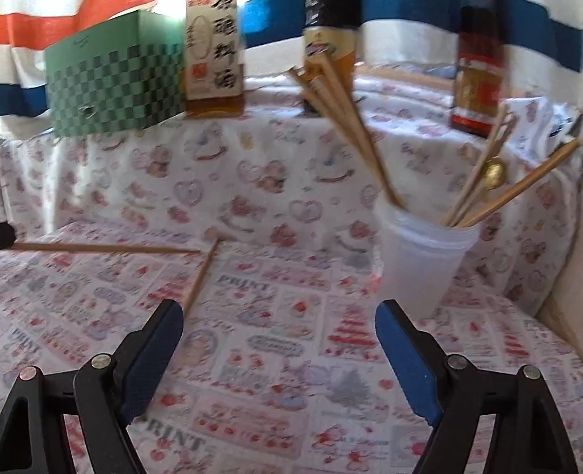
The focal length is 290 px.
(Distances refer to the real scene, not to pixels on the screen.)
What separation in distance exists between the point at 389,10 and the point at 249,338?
1.030ft

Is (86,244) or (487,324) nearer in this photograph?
(487,324)

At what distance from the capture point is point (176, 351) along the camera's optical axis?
0.202 m

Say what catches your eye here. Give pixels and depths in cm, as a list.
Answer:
- utensil-filled cup (424,256): 19.9 cm

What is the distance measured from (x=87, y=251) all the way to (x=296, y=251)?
0.268m

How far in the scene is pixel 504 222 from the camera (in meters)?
0.267

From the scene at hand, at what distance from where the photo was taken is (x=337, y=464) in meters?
0.133

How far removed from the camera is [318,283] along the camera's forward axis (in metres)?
0.285

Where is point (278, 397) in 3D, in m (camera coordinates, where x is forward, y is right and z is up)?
(0.177, -0.008, -0.111)

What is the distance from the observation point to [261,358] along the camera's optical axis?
0.205 m

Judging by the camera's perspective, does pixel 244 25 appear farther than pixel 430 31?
Yes

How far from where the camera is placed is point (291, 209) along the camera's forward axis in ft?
1.004

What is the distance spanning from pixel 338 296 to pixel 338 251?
7.1 centimetres

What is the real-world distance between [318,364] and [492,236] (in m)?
0.254

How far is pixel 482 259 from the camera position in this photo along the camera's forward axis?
29.9 centimetres

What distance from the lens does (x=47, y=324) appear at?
0.193 metres

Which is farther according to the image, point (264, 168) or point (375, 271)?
point (264, 168)

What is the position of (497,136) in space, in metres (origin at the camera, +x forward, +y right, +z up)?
(0.206, 0.195, 0.091)
